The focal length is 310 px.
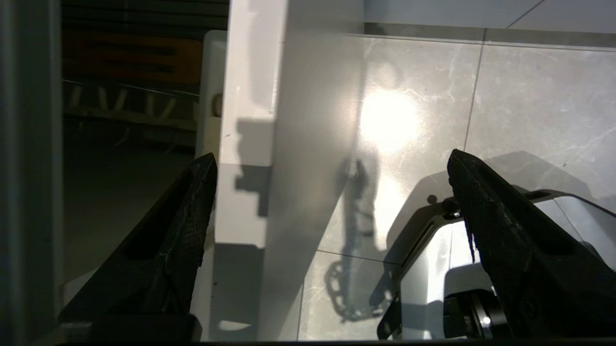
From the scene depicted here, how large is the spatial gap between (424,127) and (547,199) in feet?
1.133

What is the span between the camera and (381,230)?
0.893 meters

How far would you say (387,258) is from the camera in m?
0.907

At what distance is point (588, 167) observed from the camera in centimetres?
74.8

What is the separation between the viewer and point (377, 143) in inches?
33.98

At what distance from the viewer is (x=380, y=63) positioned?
0.829 m

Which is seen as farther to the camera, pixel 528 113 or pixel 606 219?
pixel 528 113

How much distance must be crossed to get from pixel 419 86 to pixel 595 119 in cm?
41.1

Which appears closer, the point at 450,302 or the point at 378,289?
the point at 450,302

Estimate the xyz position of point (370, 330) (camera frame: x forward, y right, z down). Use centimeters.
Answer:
(95.3, 19.2, 46.9)

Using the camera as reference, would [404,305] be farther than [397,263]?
No

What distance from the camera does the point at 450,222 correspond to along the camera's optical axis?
59.3cm

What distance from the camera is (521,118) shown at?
0.774 m

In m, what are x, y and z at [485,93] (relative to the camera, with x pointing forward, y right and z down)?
(0.789, 0.454, -0.214)

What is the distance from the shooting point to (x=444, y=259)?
602 millimetres

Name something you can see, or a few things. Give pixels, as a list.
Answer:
- tan wooden board [130,58]
- panel [250,144]
- pull-out dish rack [120,103]

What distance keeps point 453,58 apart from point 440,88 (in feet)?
0.254

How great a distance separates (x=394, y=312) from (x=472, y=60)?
64.2cm
